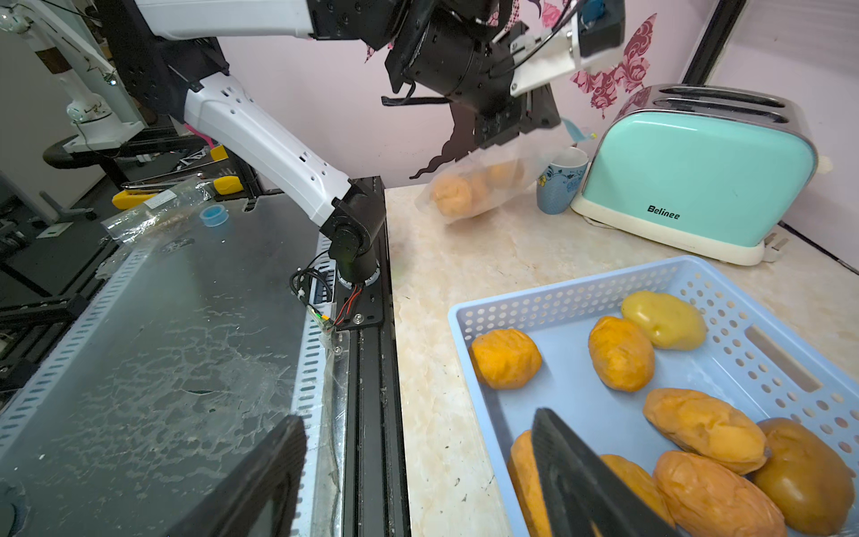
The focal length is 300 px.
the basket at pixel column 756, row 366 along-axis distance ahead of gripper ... 0.186 metres
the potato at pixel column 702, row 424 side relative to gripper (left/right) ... Right
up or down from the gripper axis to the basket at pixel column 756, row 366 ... Down
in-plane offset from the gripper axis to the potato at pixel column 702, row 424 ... 0.260 metres to the right and 0.163 metres down
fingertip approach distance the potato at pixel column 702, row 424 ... 0.124 metres
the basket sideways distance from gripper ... 0.369 metres to the right
